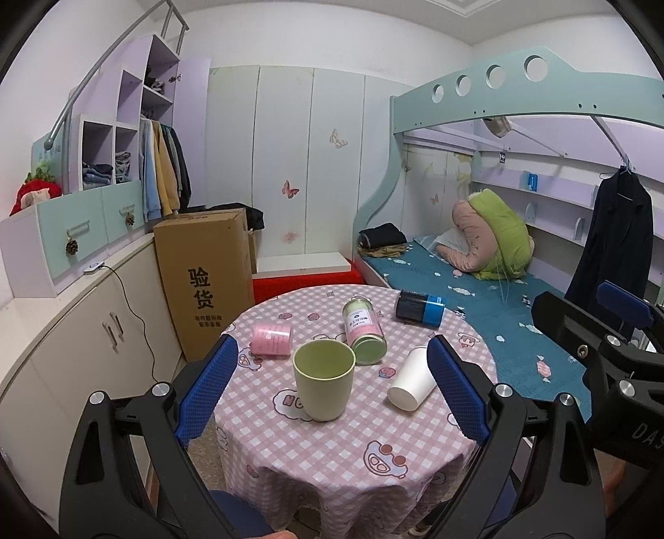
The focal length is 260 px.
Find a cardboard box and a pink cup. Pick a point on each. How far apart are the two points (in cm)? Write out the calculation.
Cardboard box: pixel (203, 259), depth ≈ 109.7 cm
Pink cup: pixel (270, 339), depth ≈ 43.0 cm
Offset in the image plane ≈ 52.2 cm
Depth offset = 109.7 − 43.0 = 66.7 cm
Straight-line distance = √(offset in the image plane² + depth offset²) = √(52.2² + 66.7²) = 84.7 cm
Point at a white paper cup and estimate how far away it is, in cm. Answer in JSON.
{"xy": [413, 384], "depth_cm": 32.2}
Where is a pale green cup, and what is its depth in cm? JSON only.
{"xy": [323, 365], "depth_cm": 34.7}
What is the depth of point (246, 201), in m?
1.723
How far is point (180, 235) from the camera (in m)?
1.024
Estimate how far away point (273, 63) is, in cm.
138.6
